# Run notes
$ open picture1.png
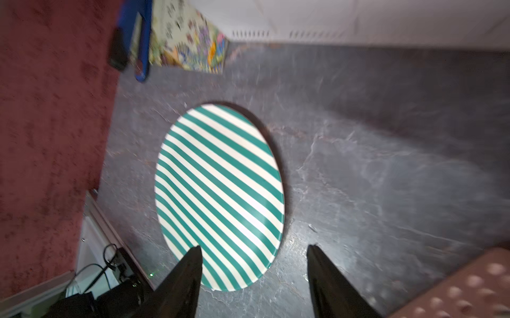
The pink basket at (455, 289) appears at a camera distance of 5.3 in.
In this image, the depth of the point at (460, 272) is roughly 5.6 in.
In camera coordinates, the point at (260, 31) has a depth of 8.0 in.
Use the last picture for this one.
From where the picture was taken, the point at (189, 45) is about 11.4 in away.
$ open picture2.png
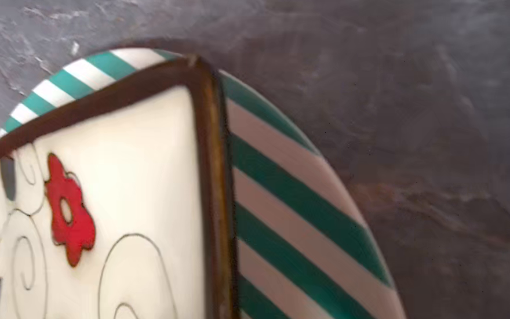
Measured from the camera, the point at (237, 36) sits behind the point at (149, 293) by 2.1 in.
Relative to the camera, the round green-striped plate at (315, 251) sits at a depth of 5.2 in.
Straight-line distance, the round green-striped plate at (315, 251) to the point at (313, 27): 2.8 in.
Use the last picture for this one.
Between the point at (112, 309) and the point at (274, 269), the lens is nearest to the point at (112, 309).
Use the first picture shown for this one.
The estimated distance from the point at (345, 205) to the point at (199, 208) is 8.1 in.
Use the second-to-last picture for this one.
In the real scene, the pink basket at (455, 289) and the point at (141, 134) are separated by 18.6 in, point to point.
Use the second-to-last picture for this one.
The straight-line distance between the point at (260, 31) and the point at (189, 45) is 5.7 in.
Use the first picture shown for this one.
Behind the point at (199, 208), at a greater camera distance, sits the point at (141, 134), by 3.5 in.
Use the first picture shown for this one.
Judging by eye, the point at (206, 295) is 11.3 in from the camera.
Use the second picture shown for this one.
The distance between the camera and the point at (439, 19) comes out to 5.0 in.
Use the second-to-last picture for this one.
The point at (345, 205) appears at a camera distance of 7.3 in.
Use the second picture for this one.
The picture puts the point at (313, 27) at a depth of 5.6 in.
